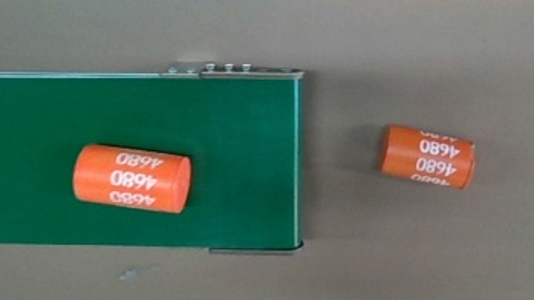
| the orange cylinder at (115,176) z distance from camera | 47.1 centimetres. |
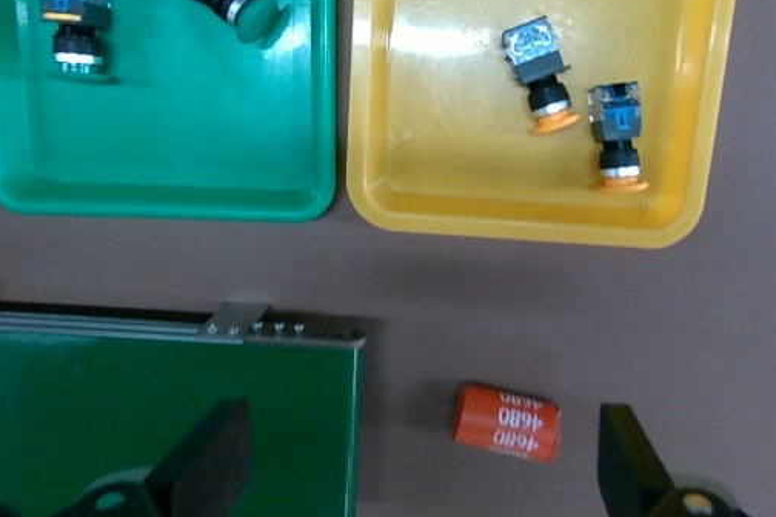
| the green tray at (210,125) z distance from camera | 44.7 centimetres. |
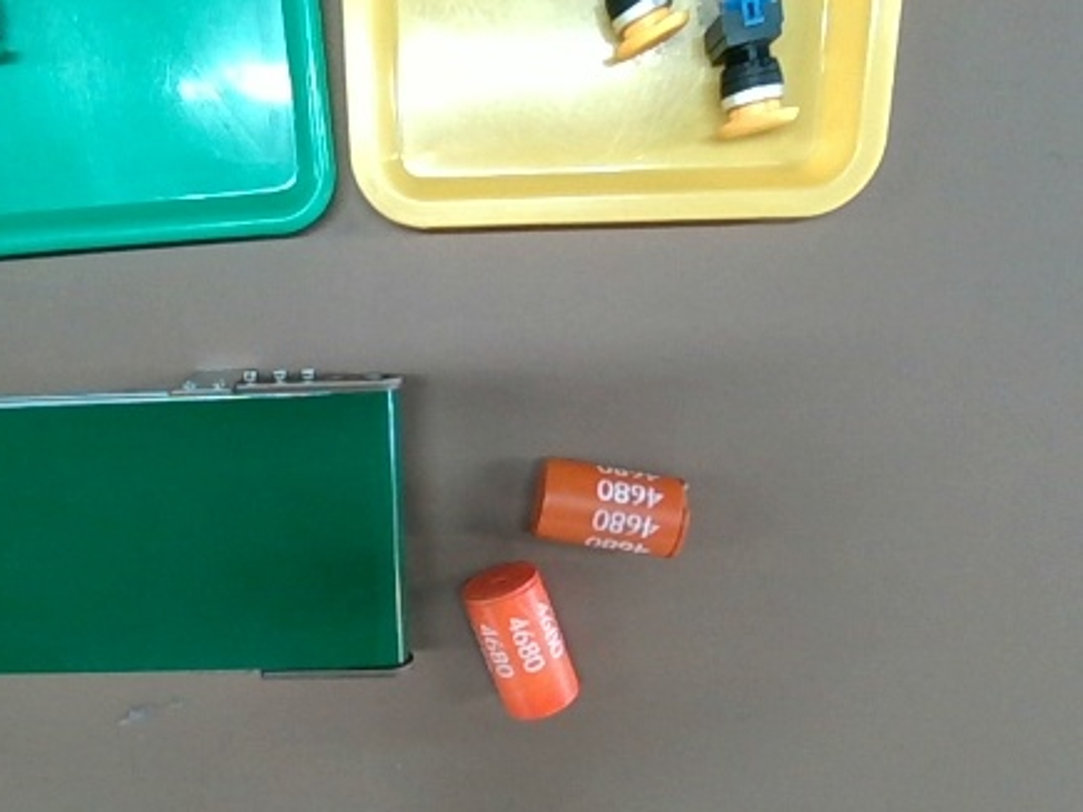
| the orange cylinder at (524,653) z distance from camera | 52.8 centimetres. |
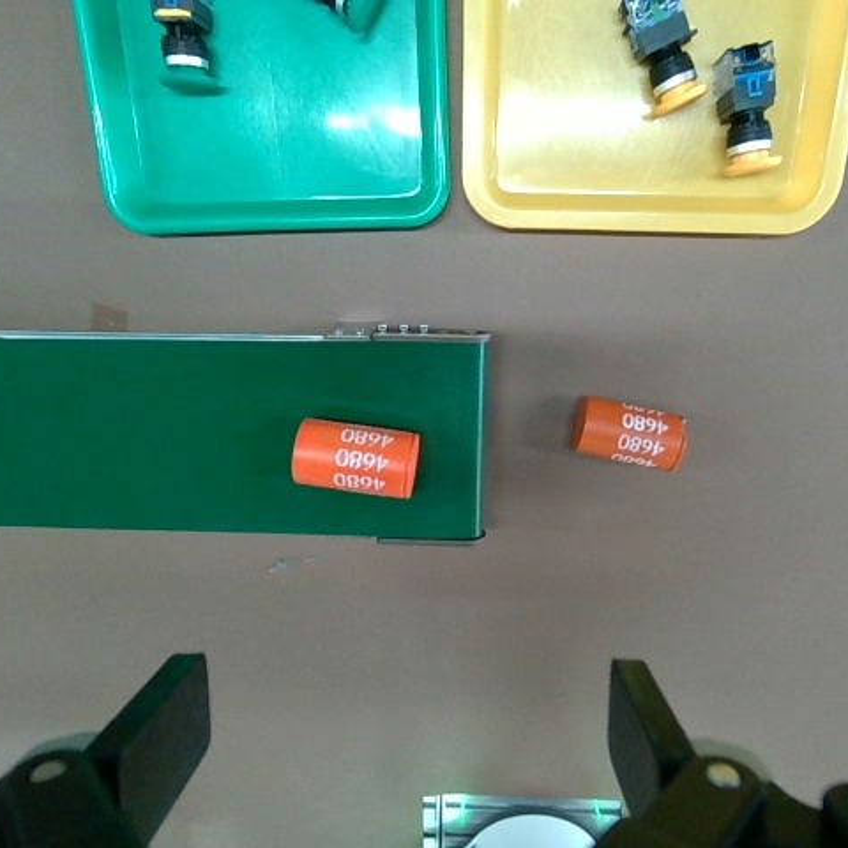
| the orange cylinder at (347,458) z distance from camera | 47.3 centimetres. |
